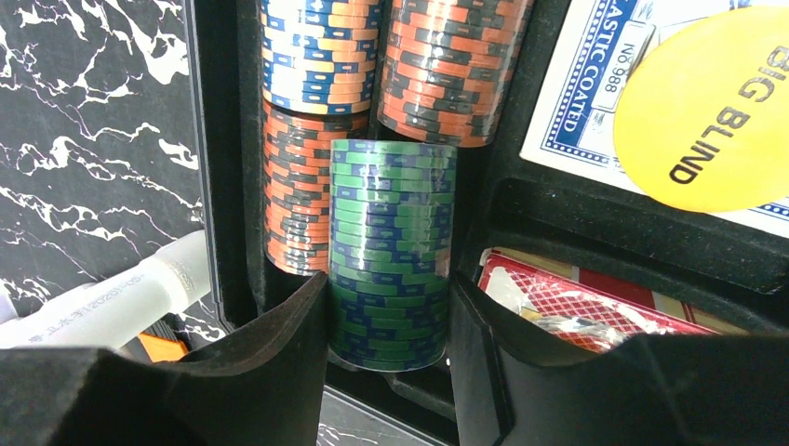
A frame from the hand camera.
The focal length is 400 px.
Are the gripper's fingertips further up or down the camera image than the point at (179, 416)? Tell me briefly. The gripper's fingertips are further up in the camera image.
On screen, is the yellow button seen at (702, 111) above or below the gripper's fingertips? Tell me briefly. In the image, the yellow button seen at (702, 111) is above the gripper's fingertips.
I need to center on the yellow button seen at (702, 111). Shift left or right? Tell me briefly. Relative to the end effector, the yellow button seen at (702, 111) falls on the right.
